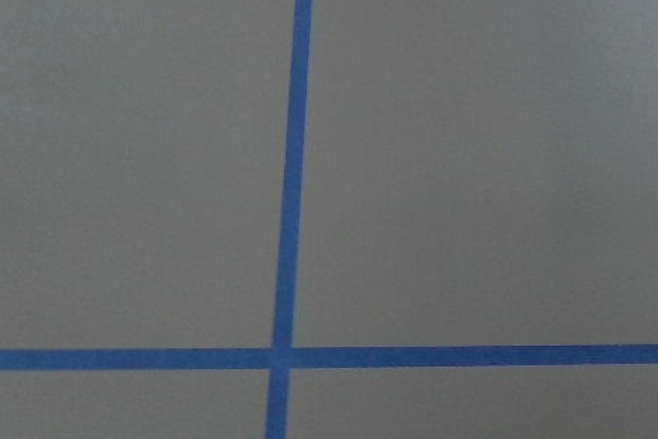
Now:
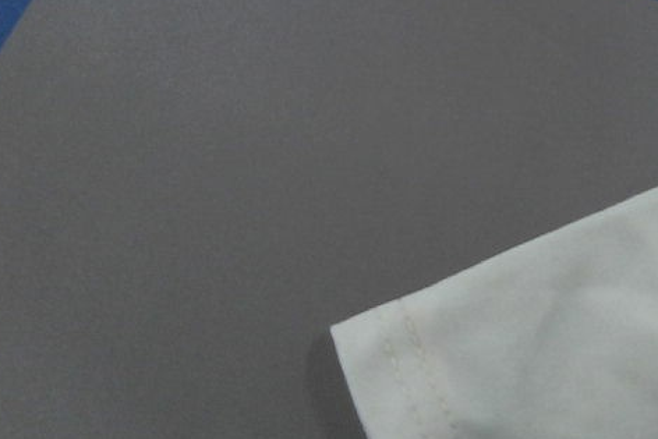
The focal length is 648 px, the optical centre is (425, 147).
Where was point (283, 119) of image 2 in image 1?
out of view
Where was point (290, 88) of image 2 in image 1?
out of view
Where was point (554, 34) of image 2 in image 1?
[580, 412]
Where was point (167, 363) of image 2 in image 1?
out of view
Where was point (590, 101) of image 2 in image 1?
out of view
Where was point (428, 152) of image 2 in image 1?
out of view
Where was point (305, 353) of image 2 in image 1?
out of view
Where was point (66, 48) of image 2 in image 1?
out of view
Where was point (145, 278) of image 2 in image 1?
out of view
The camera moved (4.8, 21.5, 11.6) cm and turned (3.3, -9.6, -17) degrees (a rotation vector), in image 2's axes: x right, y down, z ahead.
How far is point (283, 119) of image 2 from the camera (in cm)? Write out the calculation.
Match in image 1: out of view, so can't triangulate
Depth by eye ≈ 18.2 cm
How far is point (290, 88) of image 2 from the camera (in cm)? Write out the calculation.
Match in image 1: out of view, so can't triangulate
Depth by eye ≈ 18.5 cm
